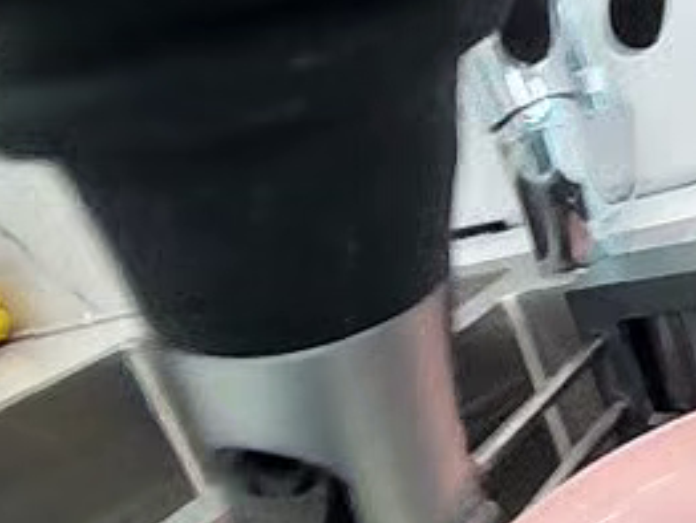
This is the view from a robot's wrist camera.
please estimate depth for the point at [612, 94]
Options: 61.9 cm | 30.5 cm | 43.4 cm | 88.3 cm
Answer:
43.4 cm
please estimate depth for the point at [266, 306]
Options: 6.2 cm | 10.6 cm
Answer:
6.2 cm
please estimate depth for the point at [646, 149]
Options: 29.5 cm | 90.4 cm | 62.2 cm | 42.8 cm
Answer:
42.8 cm
please estimate depth for the point at [604, 330]
Options: 34.3 cm | 23.8 cm
Answer:
34.3 cm
